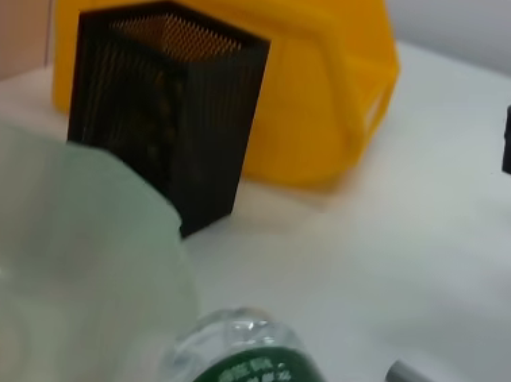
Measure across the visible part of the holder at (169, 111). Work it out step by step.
Actual span ≈ 9.7 cm
Opposite edges: (72, 95), (248, 135)
Span in pixels = sqrt((248 - 72)^2 + (135 - 95)^2) = 180 px
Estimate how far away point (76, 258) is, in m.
0.388
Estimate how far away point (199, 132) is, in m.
0.414
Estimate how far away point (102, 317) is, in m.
0.361
